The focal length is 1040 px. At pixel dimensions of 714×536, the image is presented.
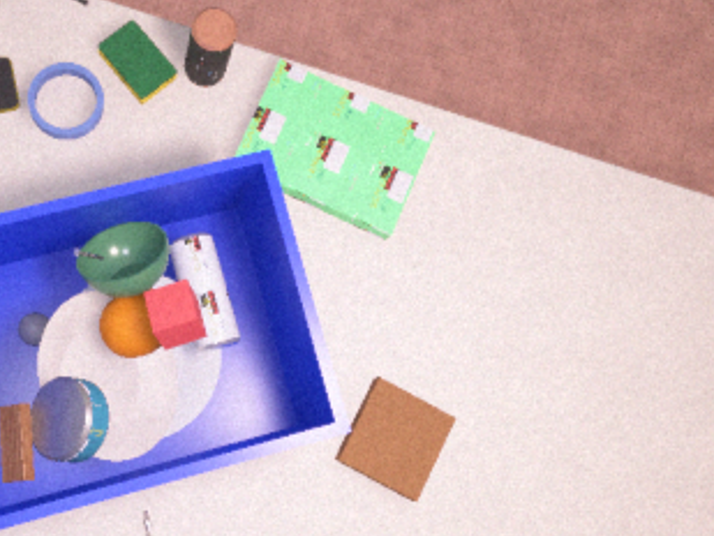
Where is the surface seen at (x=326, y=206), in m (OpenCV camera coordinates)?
(-0.037, -0.075, 1.278)

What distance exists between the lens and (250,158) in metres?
1.07

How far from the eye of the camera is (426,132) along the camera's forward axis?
51.86 inches

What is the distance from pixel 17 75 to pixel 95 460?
484 mm

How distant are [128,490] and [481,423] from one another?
1.609ft

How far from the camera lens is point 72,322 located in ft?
3.69

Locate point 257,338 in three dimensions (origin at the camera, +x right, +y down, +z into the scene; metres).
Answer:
(-0.120, 0.086, 1.257)

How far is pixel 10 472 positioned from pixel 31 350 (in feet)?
0.72

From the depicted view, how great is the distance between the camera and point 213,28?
1.17m

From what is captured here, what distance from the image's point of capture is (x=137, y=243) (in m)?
1.16

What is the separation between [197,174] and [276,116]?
25.1cm

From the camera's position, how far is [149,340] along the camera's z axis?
3.664ft

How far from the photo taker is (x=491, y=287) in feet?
4.39

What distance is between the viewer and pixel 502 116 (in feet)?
7.84

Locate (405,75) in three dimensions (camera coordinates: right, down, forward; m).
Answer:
(0.107, -0.432, 2.355)

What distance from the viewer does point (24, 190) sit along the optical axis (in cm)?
122.2

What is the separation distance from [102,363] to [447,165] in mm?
508
